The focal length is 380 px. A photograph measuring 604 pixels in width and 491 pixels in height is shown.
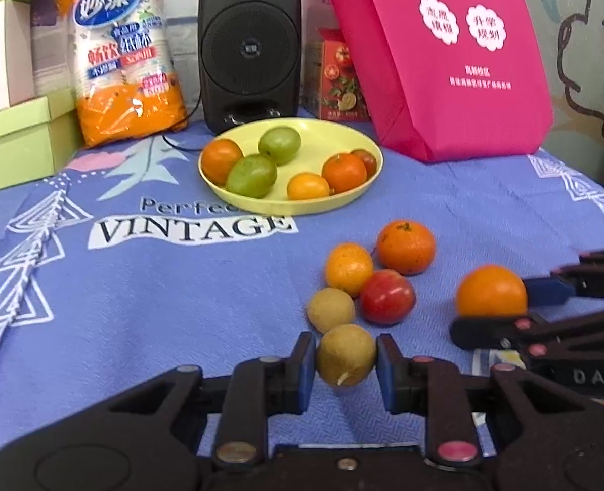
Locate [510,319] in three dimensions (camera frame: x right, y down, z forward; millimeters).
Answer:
(98, 35, 156)

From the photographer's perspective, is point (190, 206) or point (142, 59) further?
point (142, 59)

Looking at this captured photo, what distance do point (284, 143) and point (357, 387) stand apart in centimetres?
26.1

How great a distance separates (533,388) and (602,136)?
1.183 m

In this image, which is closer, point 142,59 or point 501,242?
point 501,242

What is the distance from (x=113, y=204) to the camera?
311 mm

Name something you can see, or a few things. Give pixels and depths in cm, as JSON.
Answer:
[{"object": "small brown fruit", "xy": [345, 355], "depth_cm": 13.8}, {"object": "blue cloth", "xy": [155, 296], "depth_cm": 22.4}, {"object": "yellow plate", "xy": [367, 182], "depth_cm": 32.3}, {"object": "red apple", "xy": [387, 296], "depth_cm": 20.2}]

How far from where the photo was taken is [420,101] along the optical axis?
37.1cm

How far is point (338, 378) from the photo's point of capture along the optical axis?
0.456ft

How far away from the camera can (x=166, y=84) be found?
1.427ft

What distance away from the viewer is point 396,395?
98mm

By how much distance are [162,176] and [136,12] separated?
0.250 meters

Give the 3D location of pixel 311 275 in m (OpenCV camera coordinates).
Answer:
(0.006, 0.020, 0.252)

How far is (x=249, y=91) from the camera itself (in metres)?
0.429

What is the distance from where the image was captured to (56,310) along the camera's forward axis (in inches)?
8.24

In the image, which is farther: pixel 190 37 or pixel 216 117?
pixel 190 37

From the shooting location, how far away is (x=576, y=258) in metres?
0.264

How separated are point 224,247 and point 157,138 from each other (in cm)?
25.6
